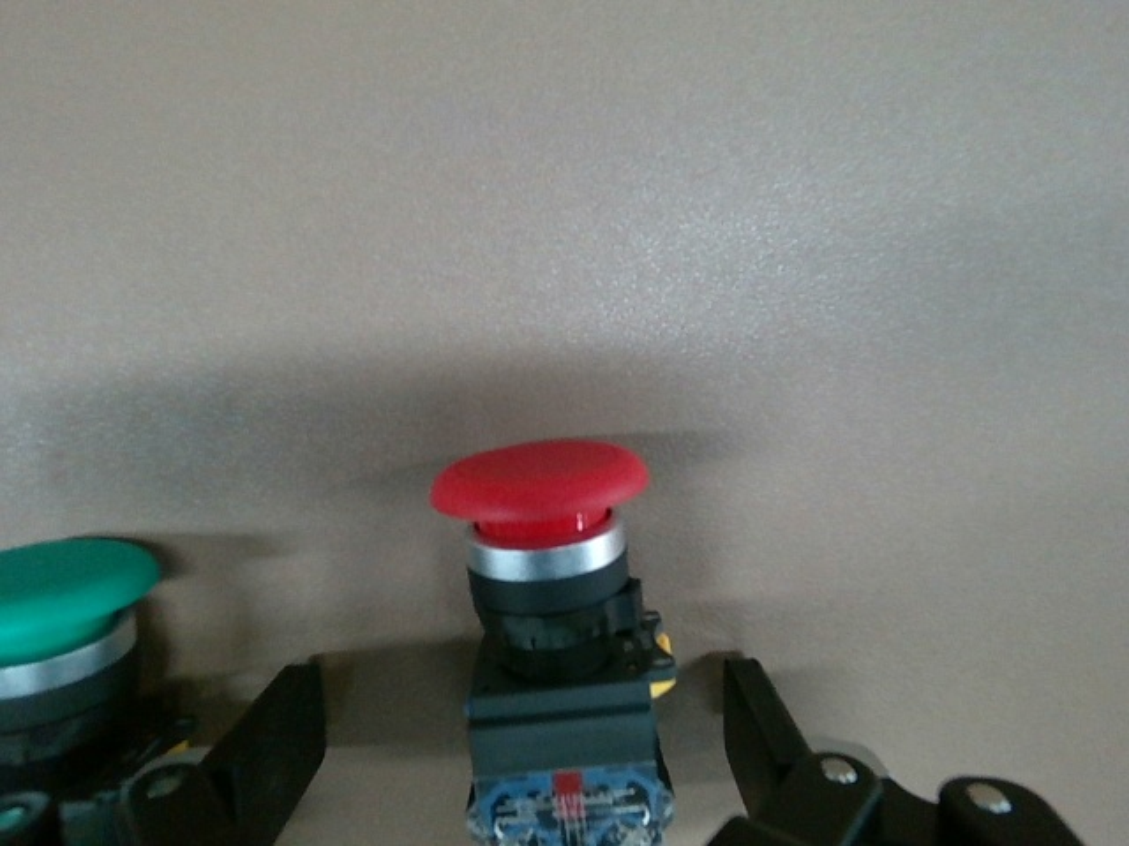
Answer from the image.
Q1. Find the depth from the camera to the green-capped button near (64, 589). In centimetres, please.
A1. Estimated at 12.2 cm.

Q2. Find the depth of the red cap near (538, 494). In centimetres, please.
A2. Estimated at 11.7 cm.

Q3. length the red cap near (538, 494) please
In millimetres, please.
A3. close to 38 mm

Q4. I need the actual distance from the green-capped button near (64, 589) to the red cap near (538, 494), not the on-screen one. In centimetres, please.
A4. Roughly 8.8 cm in a straight line.

